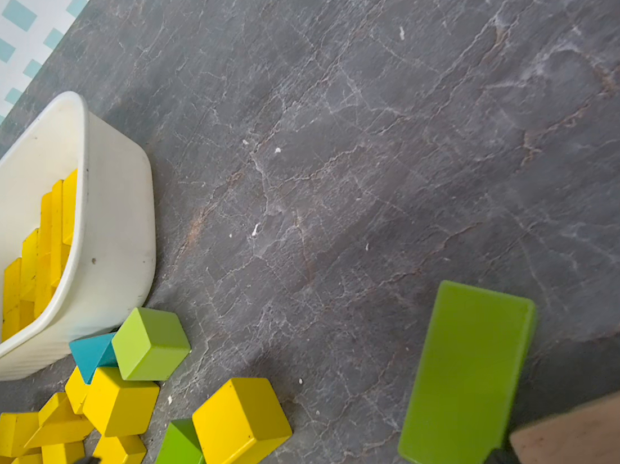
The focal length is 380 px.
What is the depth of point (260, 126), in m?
0.242
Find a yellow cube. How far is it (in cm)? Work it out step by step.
Location: (241, 423)
Endpoints: (199, 442), (280, 405)
Size in the image = sqrt((280 - 199)**2 + (442 - 405)**2) = 89 px
Real size ~ 4.1 cm
Depth = focal length * real size / size in the image = 380 * 4.1 / 89 = 17.5 cm
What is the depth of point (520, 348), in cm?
11.4
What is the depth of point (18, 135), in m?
0.528
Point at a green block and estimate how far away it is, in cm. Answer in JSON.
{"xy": [481, 329], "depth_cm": 12.1}
